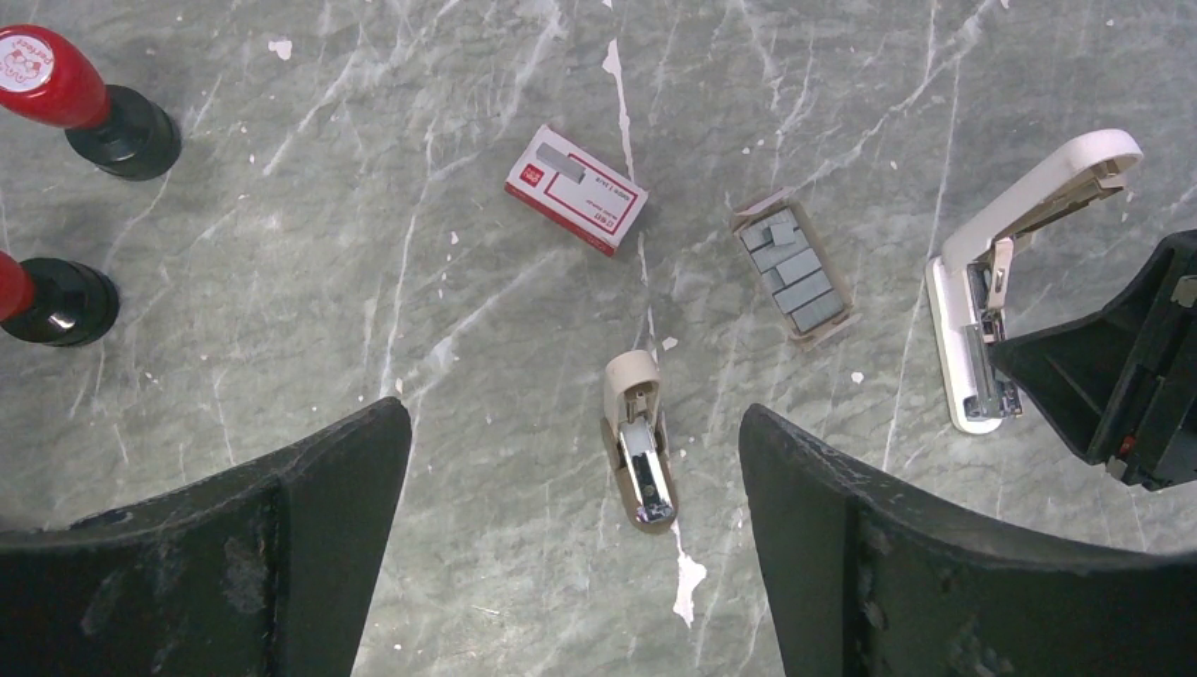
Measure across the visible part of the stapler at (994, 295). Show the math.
Physical span ≈ 14.7 cm
Edge pixels: (947, 396), (1066, 143)
Apparent span = √((1066 − 947)² + (396 − 143)²) = 280 px
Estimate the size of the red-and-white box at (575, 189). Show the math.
Physical span ≈ 6.7 cm
Edge pixels: (522, 155), (630, 225)
Apparent span = √((630 − 522)² + (225 − 155)²) = 129 px
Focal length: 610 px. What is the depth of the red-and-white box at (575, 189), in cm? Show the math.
Depth = focal length × physical span / apparent span = 610 × 6.7 / 129 = 31.7 cm
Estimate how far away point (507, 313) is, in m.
0.326
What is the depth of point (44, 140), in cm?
30.1
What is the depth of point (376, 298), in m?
0.317
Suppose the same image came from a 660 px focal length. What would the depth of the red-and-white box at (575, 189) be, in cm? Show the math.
Depth = focal length × physical span / apparent span = 660 × 6.7 / 129 = 34.3 cm
